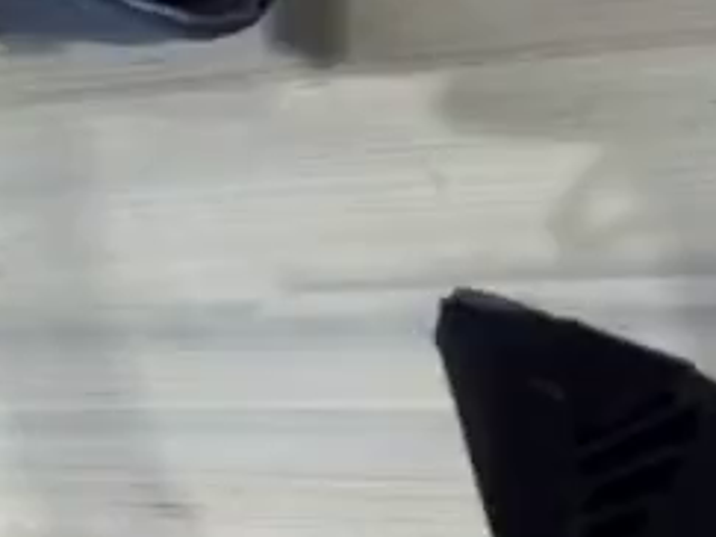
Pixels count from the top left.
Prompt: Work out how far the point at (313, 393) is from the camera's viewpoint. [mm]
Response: Somewhere near 473mm.

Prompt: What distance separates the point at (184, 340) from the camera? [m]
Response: Approximately 0.470m.

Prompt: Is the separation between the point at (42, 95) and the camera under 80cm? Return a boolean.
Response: True

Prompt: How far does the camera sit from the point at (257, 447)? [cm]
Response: Roughly 48.8cm.

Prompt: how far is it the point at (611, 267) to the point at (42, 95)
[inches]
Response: They're about 9.3in apart.

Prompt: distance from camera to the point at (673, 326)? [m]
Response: Looks like 0.440m.

